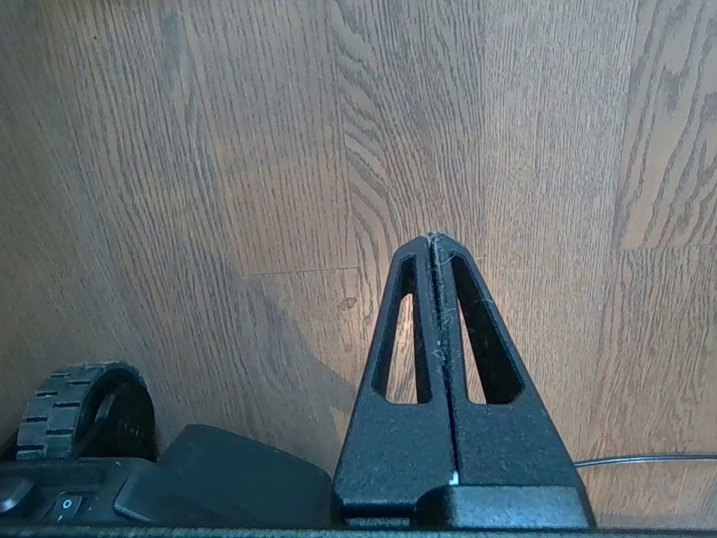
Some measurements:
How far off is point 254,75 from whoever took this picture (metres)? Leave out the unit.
0.420
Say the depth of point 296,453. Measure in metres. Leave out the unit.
0.582
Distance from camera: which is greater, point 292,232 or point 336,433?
point 336,433
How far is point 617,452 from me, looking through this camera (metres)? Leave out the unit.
0.538
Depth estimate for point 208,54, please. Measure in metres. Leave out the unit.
0.416
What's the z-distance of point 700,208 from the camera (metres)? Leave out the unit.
0.426
